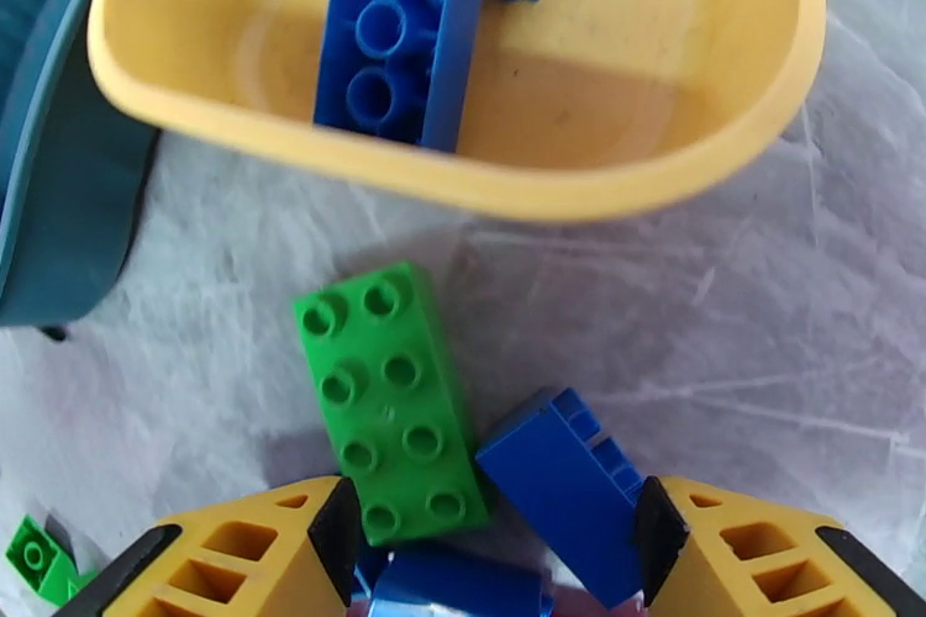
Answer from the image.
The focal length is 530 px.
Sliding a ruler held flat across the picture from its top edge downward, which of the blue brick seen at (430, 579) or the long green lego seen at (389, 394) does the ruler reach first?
the long green lego
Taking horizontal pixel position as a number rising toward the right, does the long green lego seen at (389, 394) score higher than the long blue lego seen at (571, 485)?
no
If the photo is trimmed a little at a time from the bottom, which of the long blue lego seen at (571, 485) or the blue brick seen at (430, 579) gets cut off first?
the blue brick
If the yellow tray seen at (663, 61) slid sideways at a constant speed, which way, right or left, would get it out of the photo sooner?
right
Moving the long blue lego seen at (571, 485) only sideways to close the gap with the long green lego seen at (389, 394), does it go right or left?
left
